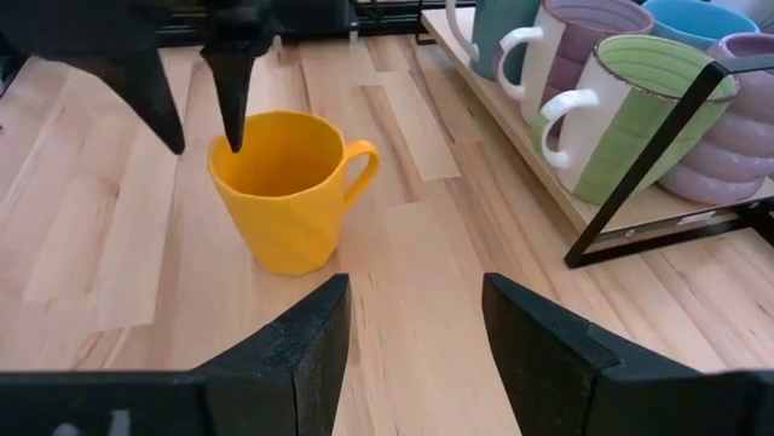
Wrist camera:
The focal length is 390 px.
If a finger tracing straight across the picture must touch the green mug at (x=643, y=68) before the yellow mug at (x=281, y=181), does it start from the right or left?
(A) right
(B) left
A
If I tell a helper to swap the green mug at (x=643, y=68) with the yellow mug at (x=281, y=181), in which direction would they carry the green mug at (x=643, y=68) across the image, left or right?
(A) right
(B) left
B
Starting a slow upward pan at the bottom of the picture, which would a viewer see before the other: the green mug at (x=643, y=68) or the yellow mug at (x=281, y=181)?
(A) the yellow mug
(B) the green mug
A
